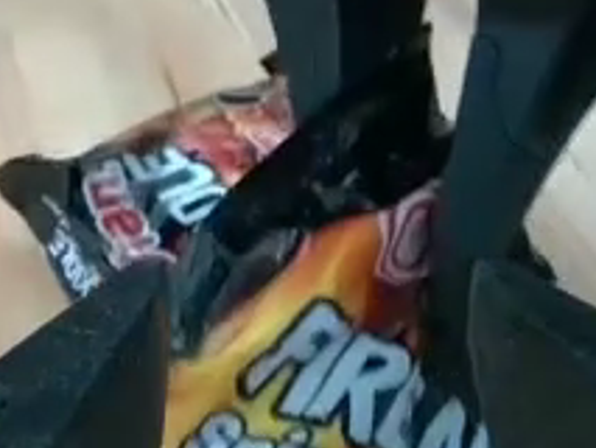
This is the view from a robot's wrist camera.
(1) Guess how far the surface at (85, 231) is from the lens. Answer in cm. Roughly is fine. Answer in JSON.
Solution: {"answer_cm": 24}
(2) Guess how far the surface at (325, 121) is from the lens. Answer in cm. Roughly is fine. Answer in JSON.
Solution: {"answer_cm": 17}
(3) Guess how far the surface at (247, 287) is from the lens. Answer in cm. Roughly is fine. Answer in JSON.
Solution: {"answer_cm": 15}
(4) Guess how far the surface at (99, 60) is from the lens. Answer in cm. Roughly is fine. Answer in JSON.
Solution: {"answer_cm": 33}
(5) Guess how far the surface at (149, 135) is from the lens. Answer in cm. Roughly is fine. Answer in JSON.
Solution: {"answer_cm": 26}
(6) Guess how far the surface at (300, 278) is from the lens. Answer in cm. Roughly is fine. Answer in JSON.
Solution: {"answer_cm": 15}
